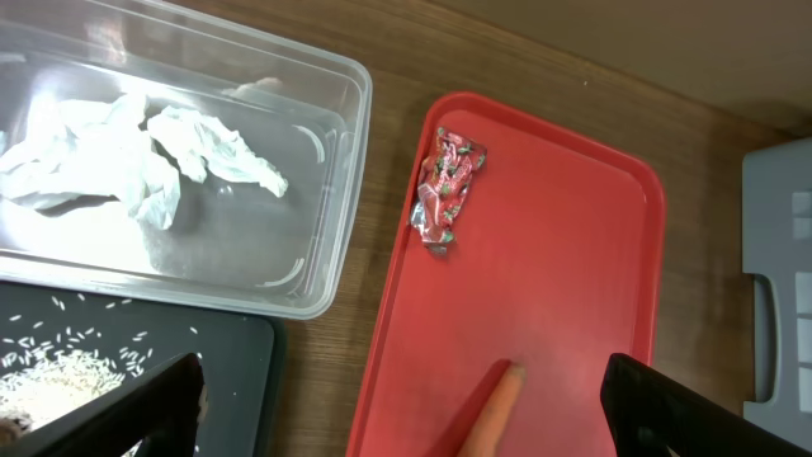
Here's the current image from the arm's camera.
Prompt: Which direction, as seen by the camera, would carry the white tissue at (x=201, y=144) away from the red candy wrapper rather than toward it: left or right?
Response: left

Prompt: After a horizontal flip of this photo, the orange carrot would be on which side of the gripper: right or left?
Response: left

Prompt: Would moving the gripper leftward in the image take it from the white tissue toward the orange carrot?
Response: no

